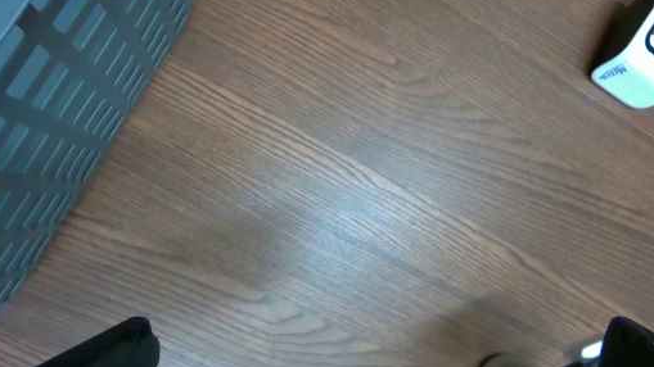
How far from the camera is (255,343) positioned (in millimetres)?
406

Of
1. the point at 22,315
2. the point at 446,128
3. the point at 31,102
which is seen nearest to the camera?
the point at 31,102

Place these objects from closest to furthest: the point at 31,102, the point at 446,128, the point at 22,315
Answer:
the point at 31,102 → the point at 22,315 → the point at 446,128

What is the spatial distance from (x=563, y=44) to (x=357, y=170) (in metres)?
0.303

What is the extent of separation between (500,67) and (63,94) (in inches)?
16.71

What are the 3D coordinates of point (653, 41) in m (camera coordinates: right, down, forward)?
(0.356, -0.155, 0.429)

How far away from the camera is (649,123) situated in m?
0.501

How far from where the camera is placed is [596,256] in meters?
0.475

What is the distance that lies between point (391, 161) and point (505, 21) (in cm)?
22.1

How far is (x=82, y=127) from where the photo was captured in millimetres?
285

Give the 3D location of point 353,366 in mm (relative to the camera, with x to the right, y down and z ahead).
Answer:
(28, 187, 419)

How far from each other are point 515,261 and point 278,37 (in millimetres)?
355

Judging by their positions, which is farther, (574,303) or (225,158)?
(574,303)

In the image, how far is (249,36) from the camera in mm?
427

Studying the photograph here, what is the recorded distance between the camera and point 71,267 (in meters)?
0.386

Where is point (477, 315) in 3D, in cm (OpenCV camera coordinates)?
(16.6, 14.6, 44.5)

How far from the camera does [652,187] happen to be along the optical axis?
1.623 feet

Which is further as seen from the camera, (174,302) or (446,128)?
(446,128)

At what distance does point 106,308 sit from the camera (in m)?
0.388

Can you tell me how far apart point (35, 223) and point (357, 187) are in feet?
0.883

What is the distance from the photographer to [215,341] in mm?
400

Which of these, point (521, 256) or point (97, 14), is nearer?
point (97, 14)

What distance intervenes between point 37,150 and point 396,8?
0.362 metres
